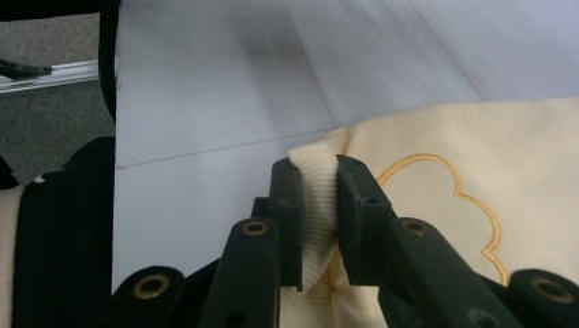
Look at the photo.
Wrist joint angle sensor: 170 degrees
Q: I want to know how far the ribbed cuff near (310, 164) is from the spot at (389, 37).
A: 14.3 cm
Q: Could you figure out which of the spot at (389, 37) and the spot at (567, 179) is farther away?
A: The spot at (389, 37)
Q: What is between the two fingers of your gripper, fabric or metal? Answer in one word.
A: Fabric
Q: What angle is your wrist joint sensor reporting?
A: 170 degrees
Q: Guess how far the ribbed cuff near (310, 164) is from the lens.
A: 9.3 cm
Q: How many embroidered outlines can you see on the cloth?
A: There is one embroidered outline on the cloth.
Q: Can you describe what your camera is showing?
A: A black two-fingered gripper is pinching a ribbed edge of a cream garment with gold embroidery, which lies on a pale surface marked with thin lines.
